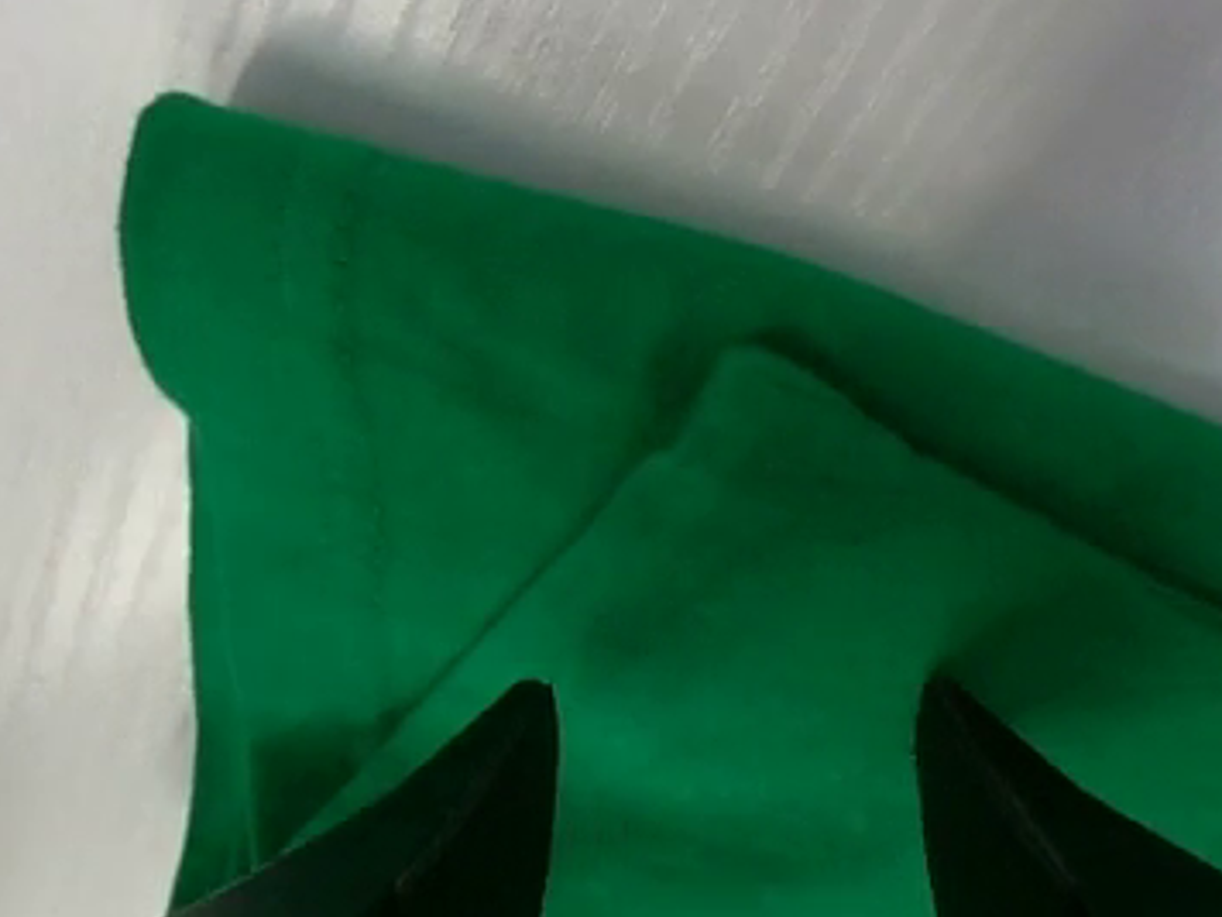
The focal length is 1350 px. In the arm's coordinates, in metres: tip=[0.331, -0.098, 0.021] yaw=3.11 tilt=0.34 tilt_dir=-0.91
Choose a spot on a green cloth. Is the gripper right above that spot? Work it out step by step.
Green cloth: pixel (657, 468)
Going straight down, the gripper lands at: (740, 692)
Gap right in the image ≈ -0.008 m
Gap up in the image ≈ 0.030 m
Image right, in the arm's axes = (cos(yaw), sin(yaw)) = (cos(3.11), sin(3.11)) = (-1.000, 0.032)
Image up, in the arm's axes = (-sin(yaw), cos(yaw)) = (-0.032, -1.000)
Move = gap right · image right + gap up · image up = -0.008 · (-1.000, 0.032) + 0.030 · (-0.032, -1.000) = (0.007, -0.030) m
Target = tip + move = (0.331, -0.098) + (0.007, -0.030) = (0.338, -0.128) m
Distance to move = √(0.007² + (-0.030)²) = 0.031 m
Lined up (within 0.02 m)? 0.031 ≥ 0.02, so no
